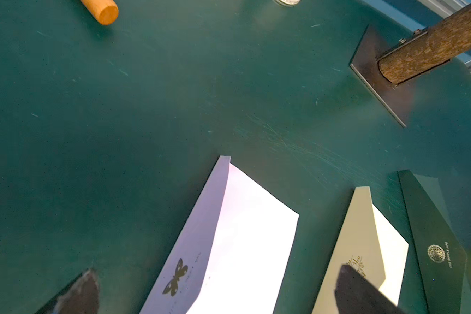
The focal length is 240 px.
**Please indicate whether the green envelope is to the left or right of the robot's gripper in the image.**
right

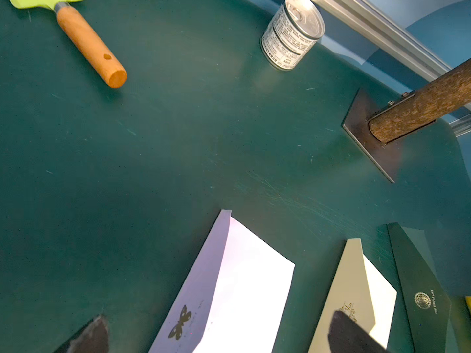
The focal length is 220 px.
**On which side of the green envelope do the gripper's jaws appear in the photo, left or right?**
left

